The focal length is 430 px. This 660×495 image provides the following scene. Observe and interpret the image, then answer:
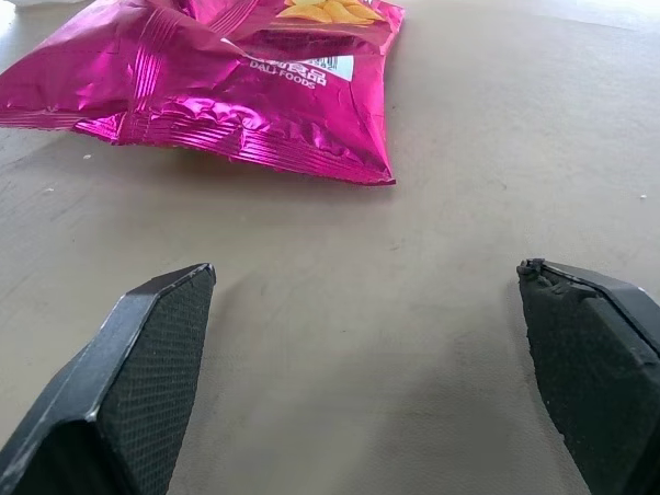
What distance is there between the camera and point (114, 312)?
0.07m

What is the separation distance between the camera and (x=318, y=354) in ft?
0.33

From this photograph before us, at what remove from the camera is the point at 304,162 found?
131 mm

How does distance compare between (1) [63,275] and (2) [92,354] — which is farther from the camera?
(1) [63,275]

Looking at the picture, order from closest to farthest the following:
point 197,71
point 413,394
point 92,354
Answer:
point 92,354 → point 413,394 → point 197,71

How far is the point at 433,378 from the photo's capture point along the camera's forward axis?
95mm

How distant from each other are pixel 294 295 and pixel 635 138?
0.13 metres

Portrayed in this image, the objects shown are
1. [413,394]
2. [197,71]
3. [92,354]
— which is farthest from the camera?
[197,71]

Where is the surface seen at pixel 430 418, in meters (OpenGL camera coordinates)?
(0.021, -0.036, -0.090)

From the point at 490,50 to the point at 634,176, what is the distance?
10.3cm

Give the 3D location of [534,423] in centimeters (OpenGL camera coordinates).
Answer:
(4.2, -3.6, -8.9)

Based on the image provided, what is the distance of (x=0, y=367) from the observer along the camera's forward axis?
3.85 inches

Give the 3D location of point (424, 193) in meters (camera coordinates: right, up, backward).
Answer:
(0.030, 0.017, -0.136)

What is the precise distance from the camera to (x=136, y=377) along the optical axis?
0.06 m

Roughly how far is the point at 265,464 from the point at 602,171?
0.13m

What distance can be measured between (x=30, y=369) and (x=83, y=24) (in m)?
0.11

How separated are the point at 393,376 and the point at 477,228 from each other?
0.05 m

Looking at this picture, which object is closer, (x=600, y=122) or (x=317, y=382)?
(x=317, y=382)

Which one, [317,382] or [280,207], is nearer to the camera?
[317,382]

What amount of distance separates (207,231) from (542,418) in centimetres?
9.7

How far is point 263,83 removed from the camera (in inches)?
5.29

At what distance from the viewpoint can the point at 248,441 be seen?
0.288 ft

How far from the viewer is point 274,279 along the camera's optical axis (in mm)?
115
